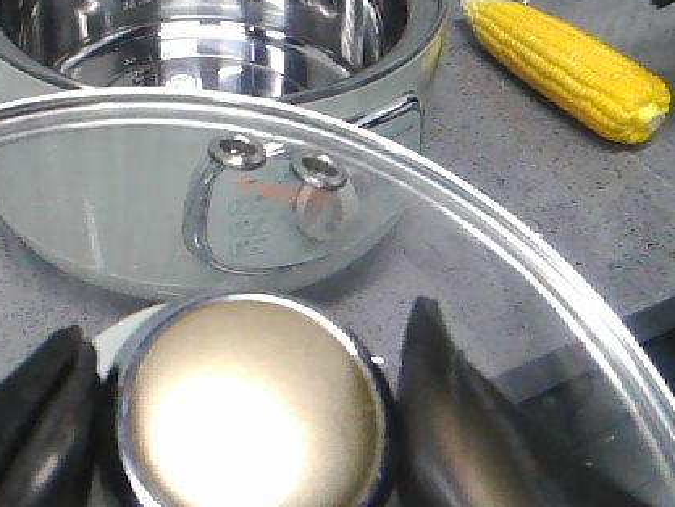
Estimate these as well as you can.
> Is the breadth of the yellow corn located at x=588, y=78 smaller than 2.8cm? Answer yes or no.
No
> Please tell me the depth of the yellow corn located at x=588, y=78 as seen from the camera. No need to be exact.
0.51m
